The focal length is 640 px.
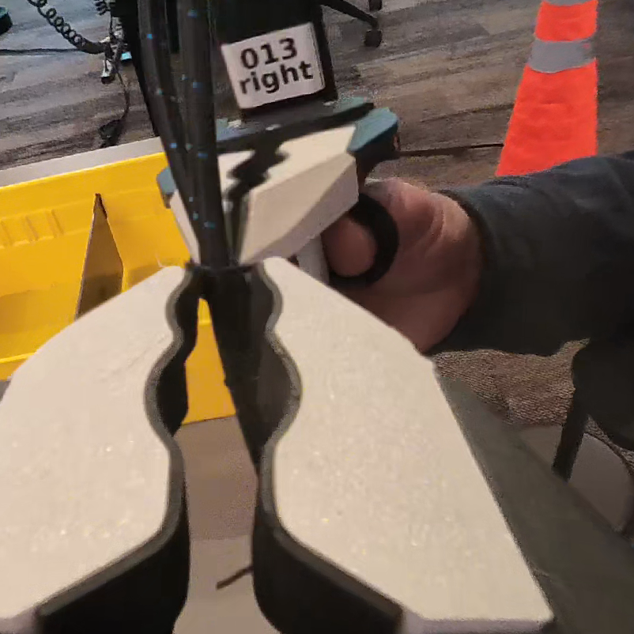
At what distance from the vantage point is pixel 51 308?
0.538 metres

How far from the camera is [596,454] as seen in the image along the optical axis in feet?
3.826

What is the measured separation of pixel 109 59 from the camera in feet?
8.756

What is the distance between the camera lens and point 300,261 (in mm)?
196

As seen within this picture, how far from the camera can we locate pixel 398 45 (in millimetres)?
2540

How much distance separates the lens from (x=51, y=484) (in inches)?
2.86
